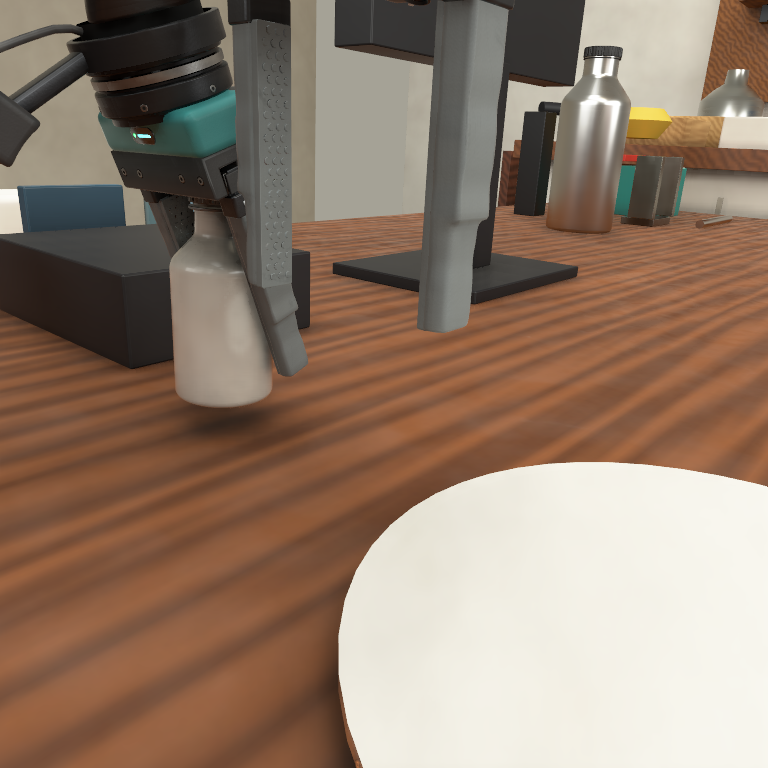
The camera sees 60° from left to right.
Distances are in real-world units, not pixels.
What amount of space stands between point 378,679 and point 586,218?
1.333 meters

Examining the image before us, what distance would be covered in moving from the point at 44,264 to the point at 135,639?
40.3cm

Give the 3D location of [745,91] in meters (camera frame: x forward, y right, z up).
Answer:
(3.039, 1.662, 1.345)

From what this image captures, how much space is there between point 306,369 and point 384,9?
37.2 centimetres

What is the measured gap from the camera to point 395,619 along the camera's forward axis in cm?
21.6

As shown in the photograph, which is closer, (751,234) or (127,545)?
(127,545)

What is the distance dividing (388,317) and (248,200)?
0.397 meters

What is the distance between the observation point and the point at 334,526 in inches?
11.79

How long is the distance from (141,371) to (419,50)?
443 millimetres

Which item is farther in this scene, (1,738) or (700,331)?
(700,331)

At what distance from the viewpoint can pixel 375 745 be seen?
6.73 inches

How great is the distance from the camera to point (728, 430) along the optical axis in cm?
42.5

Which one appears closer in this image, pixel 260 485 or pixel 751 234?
pixel 260 485

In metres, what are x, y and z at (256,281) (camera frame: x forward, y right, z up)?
(0.277, -0.053, 0.043)

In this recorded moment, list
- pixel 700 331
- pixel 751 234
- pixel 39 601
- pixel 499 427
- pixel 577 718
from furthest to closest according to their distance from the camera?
pixel 751 234 → pixel 700 331 → pixel 499 427 → pixel 39 601 → pixel 577 718

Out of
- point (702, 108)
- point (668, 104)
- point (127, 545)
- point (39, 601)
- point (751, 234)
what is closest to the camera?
point (39, 601)

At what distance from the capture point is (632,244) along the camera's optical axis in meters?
1.268

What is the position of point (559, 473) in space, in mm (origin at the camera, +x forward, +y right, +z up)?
(319, 85, -43)

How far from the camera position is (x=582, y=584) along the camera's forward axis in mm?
235

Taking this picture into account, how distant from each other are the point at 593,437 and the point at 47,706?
0.316m

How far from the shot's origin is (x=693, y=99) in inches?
148.88

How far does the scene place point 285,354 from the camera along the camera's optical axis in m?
0.369

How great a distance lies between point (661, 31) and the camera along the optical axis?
12.485 feet
